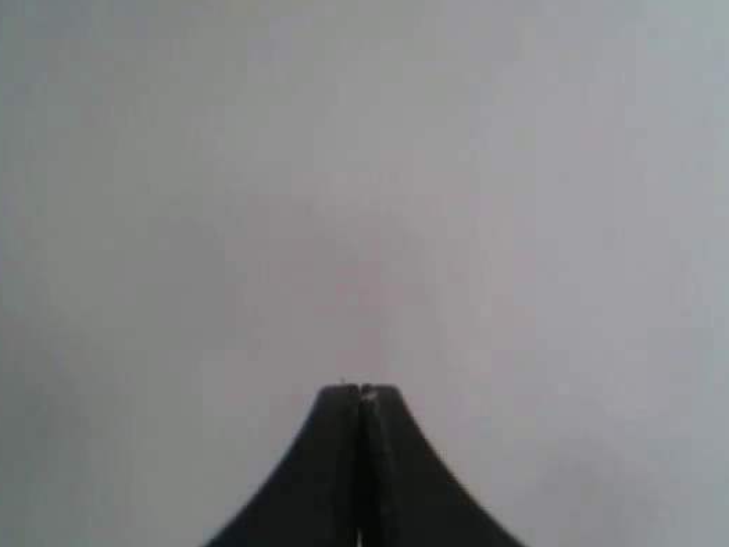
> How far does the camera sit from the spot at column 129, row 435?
32.3 centimeters
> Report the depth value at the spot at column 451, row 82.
32.7 centimeters
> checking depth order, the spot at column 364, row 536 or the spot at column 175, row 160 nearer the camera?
The spot at column 364, row 536
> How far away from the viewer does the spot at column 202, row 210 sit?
32.1 centimeters
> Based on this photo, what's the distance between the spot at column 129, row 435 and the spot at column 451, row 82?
22.6 centimeters
